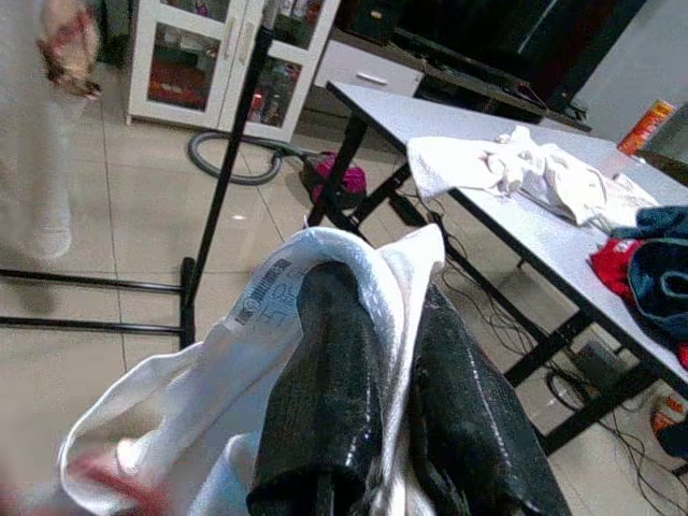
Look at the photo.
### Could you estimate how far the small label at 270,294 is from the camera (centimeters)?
Approximately 11 cm.

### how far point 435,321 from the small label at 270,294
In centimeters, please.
Approximately 5 cm.

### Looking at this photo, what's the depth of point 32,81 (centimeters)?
Approximately 62 cm.

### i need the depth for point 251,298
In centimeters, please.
Approximately 12 cm.

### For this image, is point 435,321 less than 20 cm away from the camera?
Yes.

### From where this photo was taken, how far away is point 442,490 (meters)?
Approximately 0.06 m.

